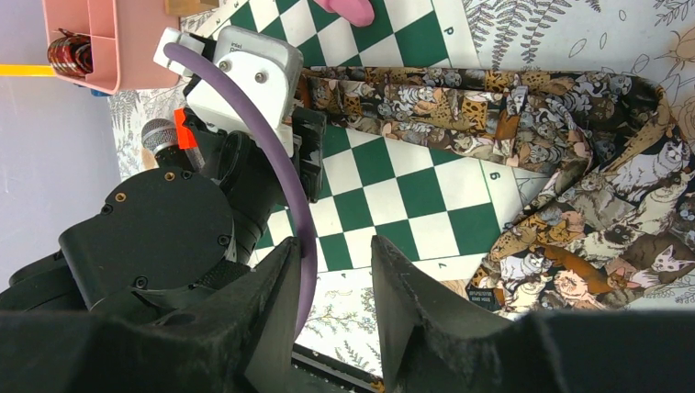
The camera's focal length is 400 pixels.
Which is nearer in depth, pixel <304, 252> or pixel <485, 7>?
pixel <304, 252>
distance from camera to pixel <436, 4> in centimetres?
29.2cm
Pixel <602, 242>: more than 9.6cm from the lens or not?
yes
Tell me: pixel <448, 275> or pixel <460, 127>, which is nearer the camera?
pixel <460, 127>
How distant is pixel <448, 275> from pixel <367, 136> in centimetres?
13.7cm
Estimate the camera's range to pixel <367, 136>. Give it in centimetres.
35.2cm
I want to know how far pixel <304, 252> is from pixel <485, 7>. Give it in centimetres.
22.6cm
